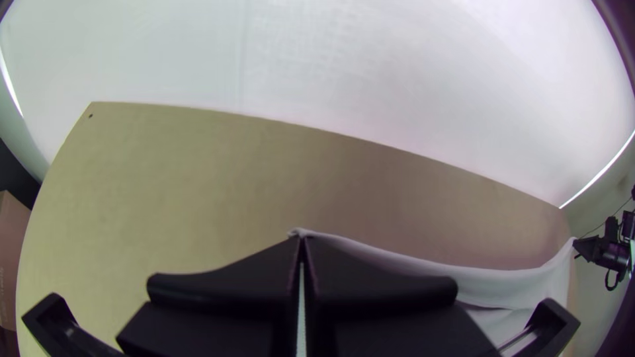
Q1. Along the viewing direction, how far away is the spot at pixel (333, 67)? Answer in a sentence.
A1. The range from the camera to the spot at pixel (333, 67) is 199 mm.

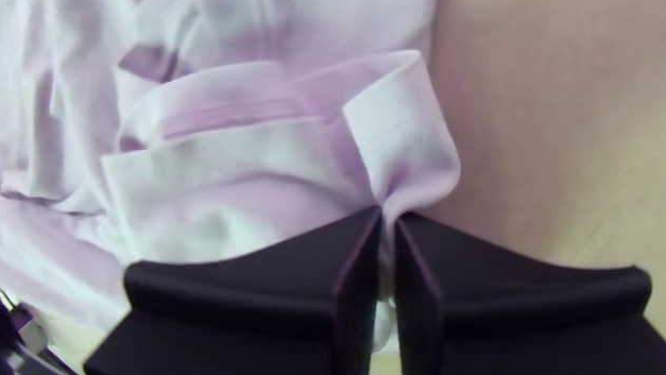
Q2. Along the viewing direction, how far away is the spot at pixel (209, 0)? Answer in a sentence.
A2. The range from the camera to the spot at pixel (209, 0) is 106 mm.

